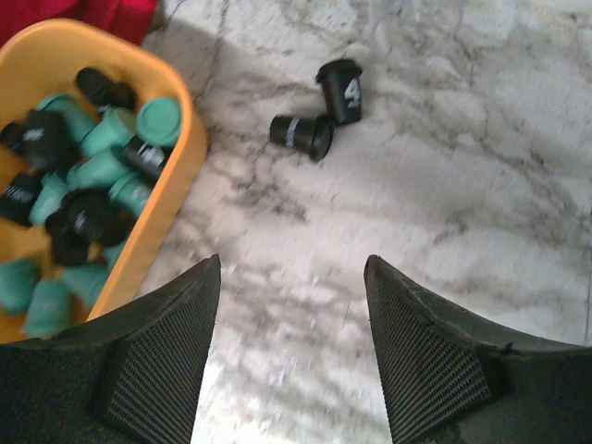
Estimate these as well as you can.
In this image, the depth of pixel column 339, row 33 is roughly 29.9 cm.
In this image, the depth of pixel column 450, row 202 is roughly 27.5 cm.
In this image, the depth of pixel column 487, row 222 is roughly 27.1 cm.
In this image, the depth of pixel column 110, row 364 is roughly 6.2 cm.
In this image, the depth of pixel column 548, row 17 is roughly 27.8 cm.
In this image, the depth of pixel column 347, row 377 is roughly 27.3 cm.
